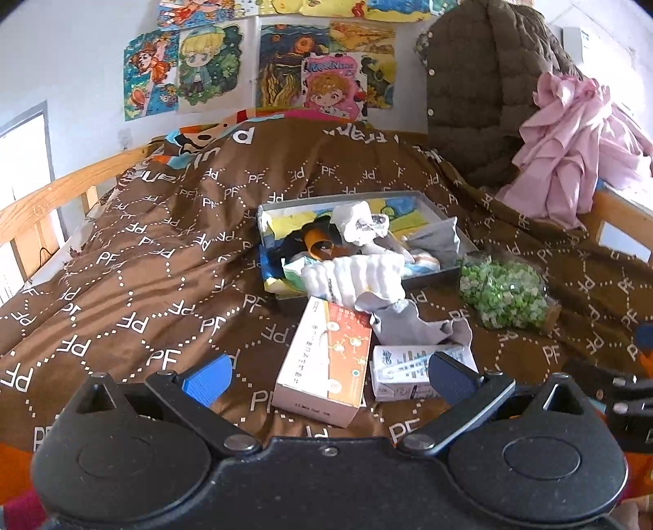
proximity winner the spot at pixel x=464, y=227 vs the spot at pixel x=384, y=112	The spot at pixel x=464, y=227
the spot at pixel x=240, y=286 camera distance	41.3 cm
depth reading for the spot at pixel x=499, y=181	71.4 cm
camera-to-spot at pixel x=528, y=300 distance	35.4 cm
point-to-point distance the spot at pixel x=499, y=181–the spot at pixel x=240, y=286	71.9 cm
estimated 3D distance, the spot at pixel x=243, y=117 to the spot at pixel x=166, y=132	32.6 cm
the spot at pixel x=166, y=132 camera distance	96.3 cm
